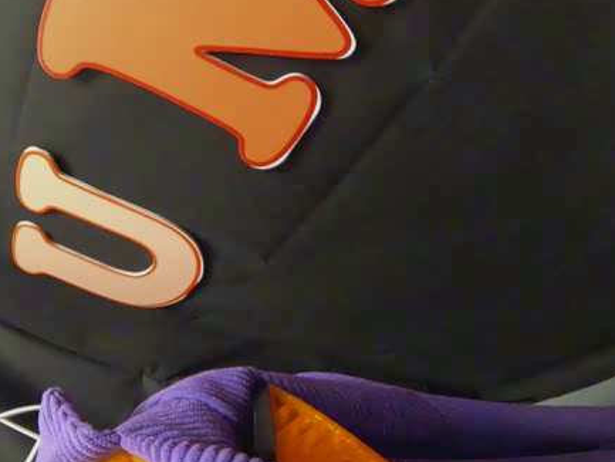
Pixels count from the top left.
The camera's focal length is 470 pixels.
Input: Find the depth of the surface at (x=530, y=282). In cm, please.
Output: 68.8 centimeters
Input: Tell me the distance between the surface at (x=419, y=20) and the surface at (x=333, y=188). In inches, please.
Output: 9.8 inches
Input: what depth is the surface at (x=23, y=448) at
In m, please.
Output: 0.758 meters
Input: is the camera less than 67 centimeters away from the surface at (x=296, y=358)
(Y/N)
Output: N
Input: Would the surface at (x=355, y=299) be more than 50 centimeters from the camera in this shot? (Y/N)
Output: Y
